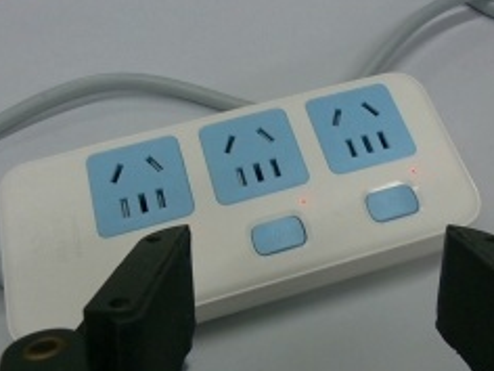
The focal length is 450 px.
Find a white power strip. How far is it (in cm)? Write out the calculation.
Position in the image: (315, 183)
Endpoints: (5, 269), (458, 155)
Size in pixels = sqrt((458 - 5)^2 + (269 - 155)^2) = 467 px
Actual size ≈ 16.6 cm
Depth = focal length * actual size / size in pixels = 450 * 16.6 / 467 = 16.0 cm
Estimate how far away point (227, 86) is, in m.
0.217
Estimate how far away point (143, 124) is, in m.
0.207
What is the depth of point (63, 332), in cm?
6.9
